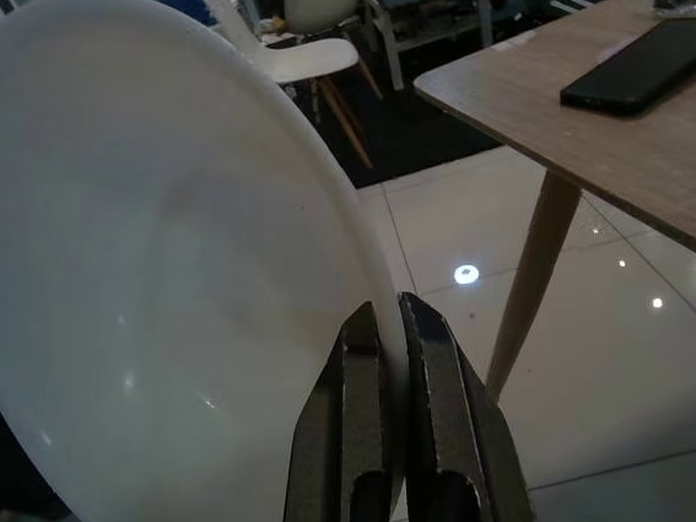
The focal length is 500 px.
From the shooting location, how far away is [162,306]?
15.3cm

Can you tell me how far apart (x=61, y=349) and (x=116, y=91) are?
0.280 feet

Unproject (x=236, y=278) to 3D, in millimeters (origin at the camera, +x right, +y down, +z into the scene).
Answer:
(-29, 5, 135)

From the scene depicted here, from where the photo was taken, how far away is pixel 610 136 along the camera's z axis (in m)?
0.38

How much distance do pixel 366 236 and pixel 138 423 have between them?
116 mm

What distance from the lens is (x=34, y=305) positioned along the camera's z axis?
151mm

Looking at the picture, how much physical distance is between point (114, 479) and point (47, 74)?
0.374 feet

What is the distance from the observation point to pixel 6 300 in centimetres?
14.8

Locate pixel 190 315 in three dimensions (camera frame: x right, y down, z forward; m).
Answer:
(-0.046, 0.016, 0.149)

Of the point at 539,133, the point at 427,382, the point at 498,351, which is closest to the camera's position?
the point at 427,382

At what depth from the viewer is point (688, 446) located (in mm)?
822

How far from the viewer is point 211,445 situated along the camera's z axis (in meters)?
0.15

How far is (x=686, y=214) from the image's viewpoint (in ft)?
0.96

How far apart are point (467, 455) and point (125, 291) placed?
120 mm

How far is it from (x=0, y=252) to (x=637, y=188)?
335 millimetres

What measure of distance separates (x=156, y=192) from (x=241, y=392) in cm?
6.0

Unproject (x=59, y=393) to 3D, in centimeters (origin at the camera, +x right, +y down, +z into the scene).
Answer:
(-8.8, 4.0, 15.6)

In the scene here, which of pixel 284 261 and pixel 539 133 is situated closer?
pixel 284 261

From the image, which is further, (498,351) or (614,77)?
(498,351)

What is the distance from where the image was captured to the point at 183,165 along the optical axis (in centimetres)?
12.4

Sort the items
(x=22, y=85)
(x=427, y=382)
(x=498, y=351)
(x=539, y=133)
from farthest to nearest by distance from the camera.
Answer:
(x=498, y=351)
(x=539, y=133)
(x=22, y=85)
(x=427, y=382)

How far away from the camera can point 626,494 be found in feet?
2.61
